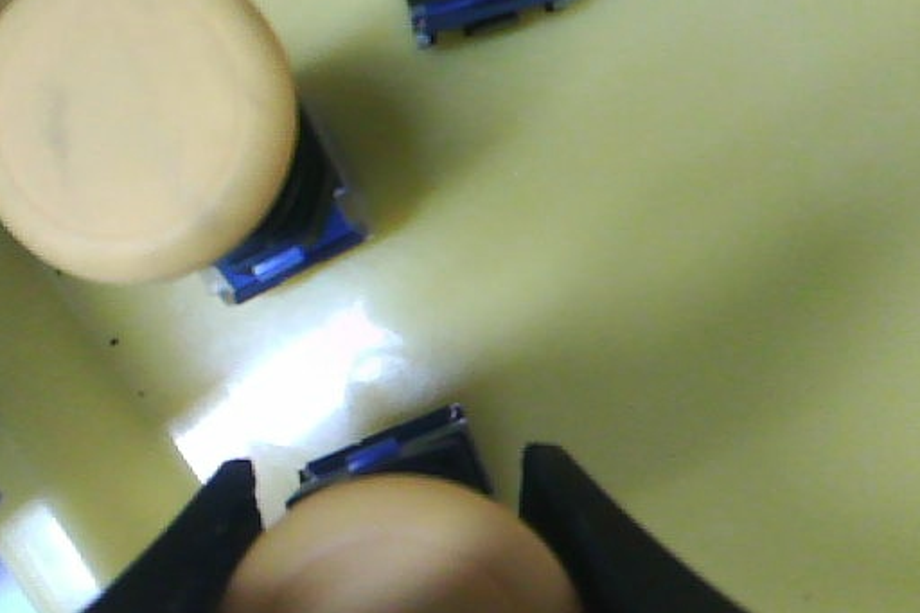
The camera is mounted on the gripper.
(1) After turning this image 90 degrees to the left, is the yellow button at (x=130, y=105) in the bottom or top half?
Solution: bottom
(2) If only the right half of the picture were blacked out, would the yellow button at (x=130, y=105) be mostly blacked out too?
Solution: no
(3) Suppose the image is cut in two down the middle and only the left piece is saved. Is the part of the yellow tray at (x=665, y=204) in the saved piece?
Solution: no
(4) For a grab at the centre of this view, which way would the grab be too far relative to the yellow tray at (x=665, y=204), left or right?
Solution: left
